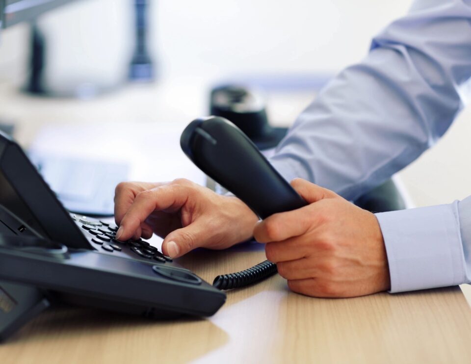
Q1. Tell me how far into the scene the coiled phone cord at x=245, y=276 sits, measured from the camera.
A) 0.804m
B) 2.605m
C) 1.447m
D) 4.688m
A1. A

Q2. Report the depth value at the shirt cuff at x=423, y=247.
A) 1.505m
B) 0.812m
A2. B

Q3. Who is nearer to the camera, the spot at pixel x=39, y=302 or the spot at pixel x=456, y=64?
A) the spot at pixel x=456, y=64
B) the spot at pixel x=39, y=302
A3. B

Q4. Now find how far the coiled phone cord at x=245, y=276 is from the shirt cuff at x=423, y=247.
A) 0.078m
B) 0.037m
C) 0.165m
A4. C

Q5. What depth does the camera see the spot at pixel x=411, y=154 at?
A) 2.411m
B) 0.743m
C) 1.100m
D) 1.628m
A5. C

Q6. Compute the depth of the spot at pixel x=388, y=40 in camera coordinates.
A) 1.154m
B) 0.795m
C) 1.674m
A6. A

